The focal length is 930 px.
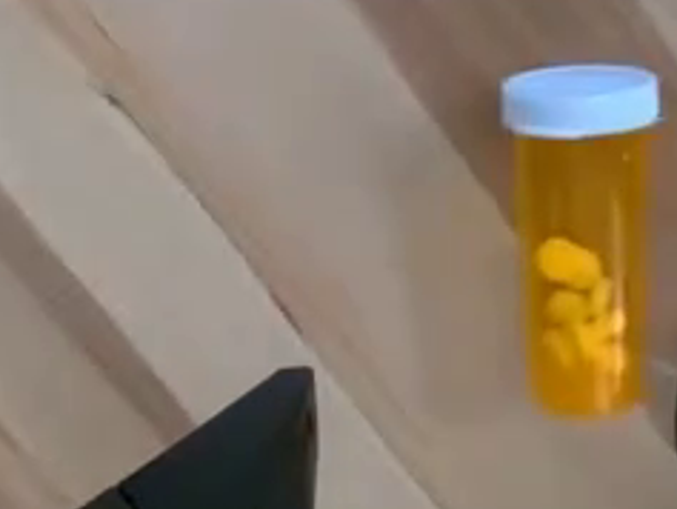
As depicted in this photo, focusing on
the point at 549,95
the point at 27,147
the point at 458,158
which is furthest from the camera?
the point at 27,147

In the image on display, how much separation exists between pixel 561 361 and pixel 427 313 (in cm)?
3.2

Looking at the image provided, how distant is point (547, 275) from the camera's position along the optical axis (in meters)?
0.17

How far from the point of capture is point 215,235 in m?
0.20

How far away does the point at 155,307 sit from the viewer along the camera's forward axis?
0.694 ft

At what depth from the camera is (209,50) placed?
0.19 meters

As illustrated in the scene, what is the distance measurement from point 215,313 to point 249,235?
2.1 cm

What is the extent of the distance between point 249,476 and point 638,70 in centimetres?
12.0

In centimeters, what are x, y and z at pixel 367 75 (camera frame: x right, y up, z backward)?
(0.6, 3.5, -18.1)

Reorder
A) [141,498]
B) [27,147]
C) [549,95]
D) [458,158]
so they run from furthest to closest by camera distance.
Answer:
[27,147]
[458,158]
[549,95]
[141,498]

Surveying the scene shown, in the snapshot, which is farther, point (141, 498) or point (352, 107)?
point (352, 107)

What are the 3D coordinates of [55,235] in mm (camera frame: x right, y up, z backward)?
(-62, 4, -211)

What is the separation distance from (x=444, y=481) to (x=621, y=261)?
0.07 meters

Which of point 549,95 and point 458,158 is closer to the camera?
point 549,95

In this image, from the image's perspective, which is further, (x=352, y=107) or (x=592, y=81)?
(x=352, y=107)

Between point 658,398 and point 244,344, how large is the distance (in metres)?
0.09

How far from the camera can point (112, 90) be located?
0.20 m

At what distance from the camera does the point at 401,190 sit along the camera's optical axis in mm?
187

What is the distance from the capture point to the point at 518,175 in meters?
0.18

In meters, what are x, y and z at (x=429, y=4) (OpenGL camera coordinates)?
(0.018, 0.047, -0.173)

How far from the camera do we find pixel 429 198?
187 mm

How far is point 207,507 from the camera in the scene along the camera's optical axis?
71 mm

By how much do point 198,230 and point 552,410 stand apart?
0.08m
